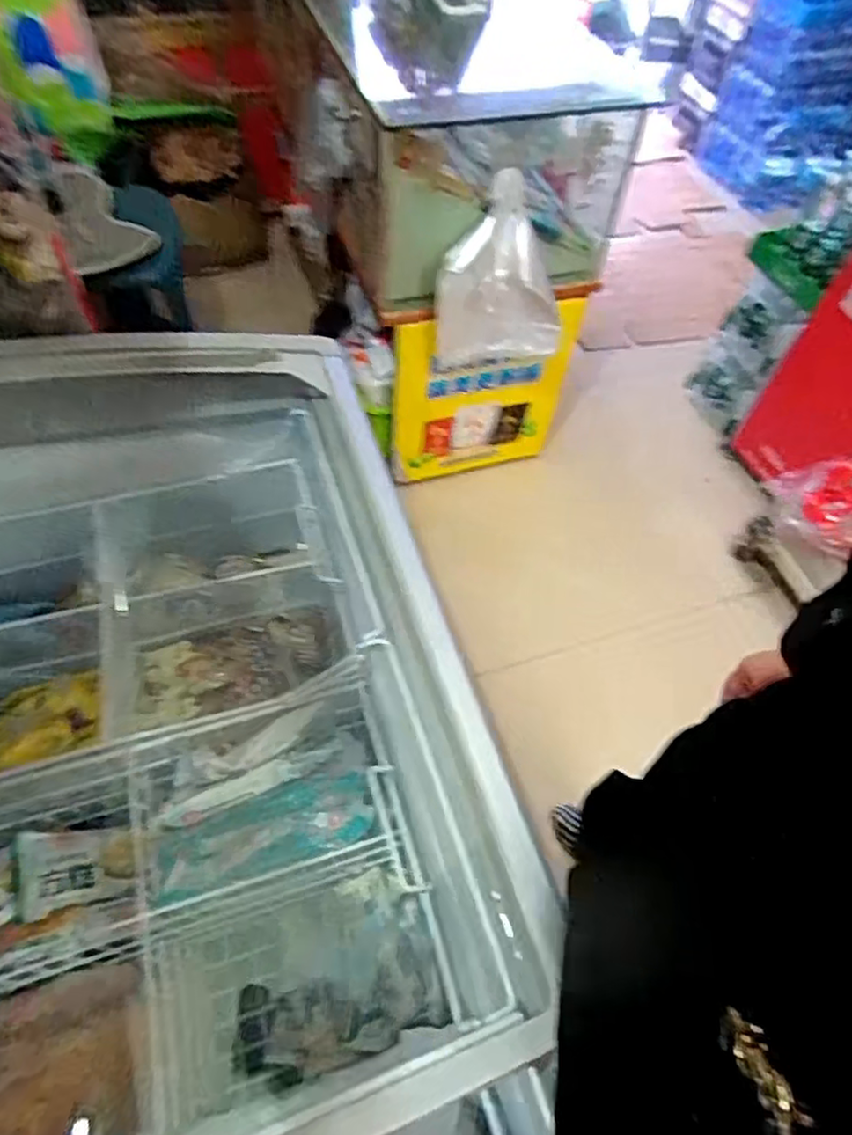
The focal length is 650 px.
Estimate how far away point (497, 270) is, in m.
1.293
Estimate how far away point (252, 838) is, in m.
0.662
